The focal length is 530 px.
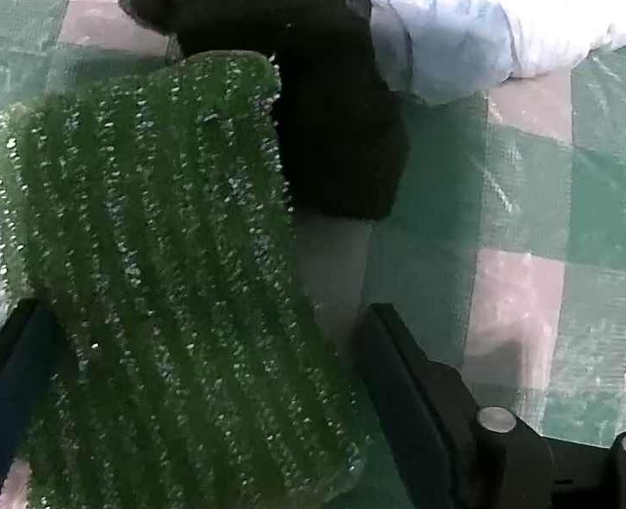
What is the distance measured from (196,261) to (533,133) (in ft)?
0.33

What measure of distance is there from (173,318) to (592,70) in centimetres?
14.2

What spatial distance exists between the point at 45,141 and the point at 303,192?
0.06 meters

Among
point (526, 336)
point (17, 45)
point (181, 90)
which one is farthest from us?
point (526, 336)

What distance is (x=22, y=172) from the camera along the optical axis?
9.8cm

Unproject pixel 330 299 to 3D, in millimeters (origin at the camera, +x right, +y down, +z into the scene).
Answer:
(4, 11, 129)

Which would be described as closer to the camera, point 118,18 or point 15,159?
point 15,159

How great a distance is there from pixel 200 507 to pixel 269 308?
47 millimetres

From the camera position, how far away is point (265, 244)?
104 mm

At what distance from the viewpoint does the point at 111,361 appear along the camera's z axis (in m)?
0.10

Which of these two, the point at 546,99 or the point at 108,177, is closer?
the point at 108,177

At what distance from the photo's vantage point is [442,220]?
13.5 cm

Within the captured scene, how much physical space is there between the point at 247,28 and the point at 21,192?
5.9 cm

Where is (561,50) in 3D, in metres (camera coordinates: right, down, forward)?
(0.062, -0.046, 0.111)

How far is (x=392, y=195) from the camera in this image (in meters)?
0.12

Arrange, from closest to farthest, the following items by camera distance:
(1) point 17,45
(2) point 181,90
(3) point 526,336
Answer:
(2) point 181,90, (1) point 17,45, (3) point 526,336

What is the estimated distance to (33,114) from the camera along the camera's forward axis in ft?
0.32

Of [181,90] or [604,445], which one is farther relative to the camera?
[604,445]

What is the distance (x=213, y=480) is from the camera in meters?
0.11

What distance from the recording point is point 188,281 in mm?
104

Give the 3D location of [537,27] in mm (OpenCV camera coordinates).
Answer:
(54, -49, 106)

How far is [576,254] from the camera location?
0.462 feet

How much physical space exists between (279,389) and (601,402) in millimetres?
100
